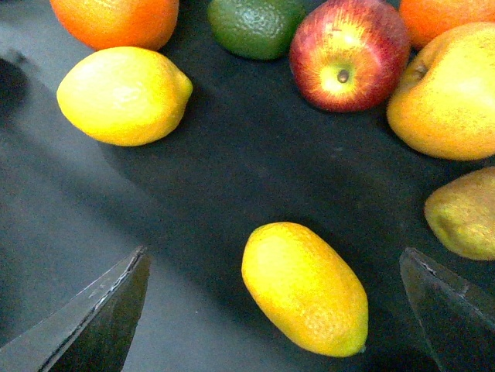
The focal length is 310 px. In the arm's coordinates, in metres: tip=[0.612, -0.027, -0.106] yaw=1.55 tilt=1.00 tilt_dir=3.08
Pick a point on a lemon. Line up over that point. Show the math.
Lemon: pixel (305, 287)
Spot straight below the gripper: (251, 292)
Offset right in the image ≈ 0.027 m
Offset up in the image ≈ 0.002 m
Image right, in the arm's axes = (cos(yaw), sin(yaw)) = (cos(1.55), sin(1.55)) = (0.021, 1.000)
Image up, in the arm's axes = (-sin(yaw), cos(yaw)) = (-1.000, 0.021)
Move = offset right × image right + offset up × image up = 0.027 × (0.021, 1.000) + 0.002 × (-1.000, 0.021) = (-0.001, 0.027) m
Target = tip + move = (0.612, -0.027) + (-0.001, 0.027) = (0.611, 0.000) m
Distance to move = √((-0.001)² + 0.027²) = 0.027 m
Lined up already (within 0.02 m)? 0.027 ≥ 0.02, so no
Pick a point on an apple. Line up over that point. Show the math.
Apple: pixel (348, 53)
Spot straight below the gripper: (251, 292)
Offset right in the image ≈ 0.056 m
Offset up in the image ≈ 0.139 m
Image right, in the arm's axes = (cos(yaw), sin(yaw)) = (cos(1.55), sin(1.55)) = (0.021, 1.000)
Image up, in the arm's axes = (-sin(yaw), cos(yaw)) = (-1.000, 0.021)
Move = offset right × image right + offset up × image up = 0.056 × (0.021, 1.000) + 0.139 × (-1.000, 0.021) = (-0.138, 0.059) m
Target = tip + move = (0.612, -0.027) + (-0.138, 0.059) = (0.474, 0.032) m
Distance to move = √((-0.138)² + 0.059²) = 0.150 m
Lined up already (within 0.02 m)? 0.150 ≥ 0.02, so no
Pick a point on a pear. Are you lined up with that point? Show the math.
Pear: pixel (464, 213)
Spot straight below the gripper: (251, 292)
Offset right in the image ≈ 0.125 m
Offset up in the image ≈ 0.046 m
Image right, in the arm's axes = (cos(yaw), sin(yaw)) = (cos(1.55), sin(1.55)) = (0.021, 1.000)
Image up, in the arm's axes = (-sin(yaw), cos(yaw)) = (-1.000, 0.021)
Move = offset right × image right + offset up × image up = 0.125 × (0.021, 1.000) + 0.046 × (-1.000, 0.021) = (-0.043, 0.126) m
Target = tip + move = (0.612, -0.027) + (-0.043, 0.126) = (0.569, 0.099) m
Distance to move = √((-0.043)² + 0.126²) = 0.133 m
Lined up (within 0.02 m)? 0.133 ≥ 0.02, so no
